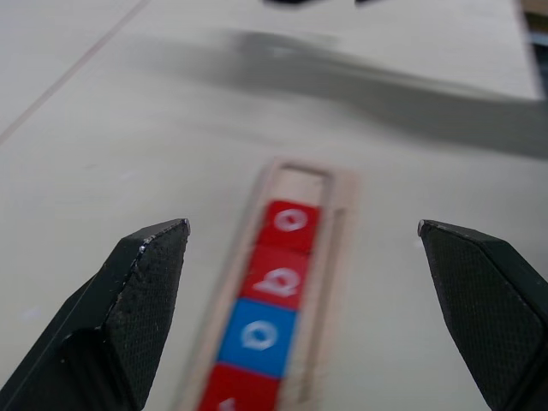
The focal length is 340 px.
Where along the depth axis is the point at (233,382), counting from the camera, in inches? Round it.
Roughly 6 in.
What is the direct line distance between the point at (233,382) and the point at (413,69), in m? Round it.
Roughly 0.28 m in a straight line.
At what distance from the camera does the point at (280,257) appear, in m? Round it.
It's 0.18 m away.
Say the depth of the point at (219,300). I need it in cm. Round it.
17 cm from the camera.
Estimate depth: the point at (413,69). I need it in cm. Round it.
Roughly 29 cm from the viewpoint.
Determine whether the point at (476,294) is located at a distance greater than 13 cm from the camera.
no
